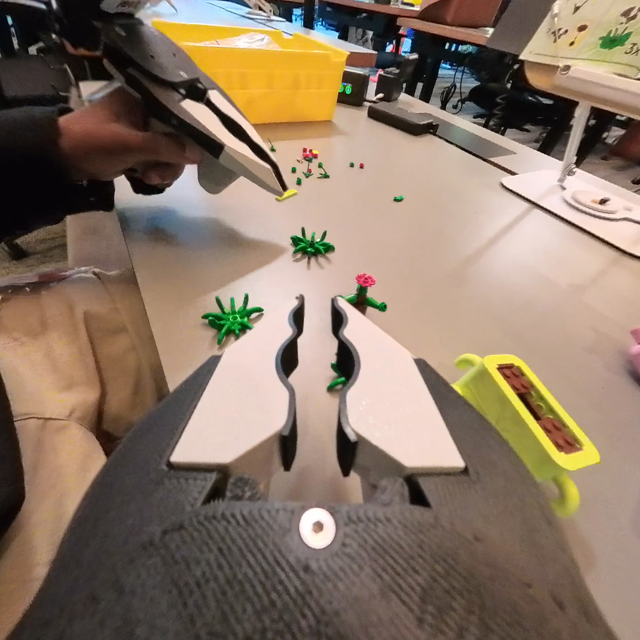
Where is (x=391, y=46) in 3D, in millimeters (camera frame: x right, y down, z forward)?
(751, -2888, 3180)

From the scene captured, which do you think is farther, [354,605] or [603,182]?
[603,182]

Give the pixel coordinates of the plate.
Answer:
(287, 194)

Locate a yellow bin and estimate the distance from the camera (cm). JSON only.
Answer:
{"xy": [272, 74], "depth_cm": 48.3}

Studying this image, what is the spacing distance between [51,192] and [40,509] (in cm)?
24.5

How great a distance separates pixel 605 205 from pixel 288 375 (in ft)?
1.83

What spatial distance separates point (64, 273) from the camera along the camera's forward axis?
0.32 meters

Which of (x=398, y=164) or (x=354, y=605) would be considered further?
(x=398, y=164)

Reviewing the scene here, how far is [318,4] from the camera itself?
252.4 cm

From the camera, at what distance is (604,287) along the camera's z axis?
0.31m

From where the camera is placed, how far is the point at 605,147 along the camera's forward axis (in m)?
3.06

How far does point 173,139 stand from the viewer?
24.6 centimetres

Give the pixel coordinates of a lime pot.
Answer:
[529,414]

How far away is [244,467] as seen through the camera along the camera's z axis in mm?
64

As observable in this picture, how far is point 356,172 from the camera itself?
1.447ft

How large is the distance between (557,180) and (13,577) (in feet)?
2.47

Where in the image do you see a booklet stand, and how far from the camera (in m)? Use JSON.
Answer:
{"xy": [593, 210], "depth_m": 0.422}

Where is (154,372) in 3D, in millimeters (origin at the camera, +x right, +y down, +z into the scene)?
(-164, 53, 288)

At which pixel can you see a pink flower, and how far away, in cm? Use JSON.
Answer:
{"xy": [365, 293], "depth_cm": 23.0}

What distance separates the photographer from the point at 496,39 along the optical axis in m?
0.42

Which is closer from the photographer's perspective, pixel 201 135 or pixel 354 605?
pixel 354 605

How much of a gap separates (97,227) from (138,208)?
62.3 centimetres
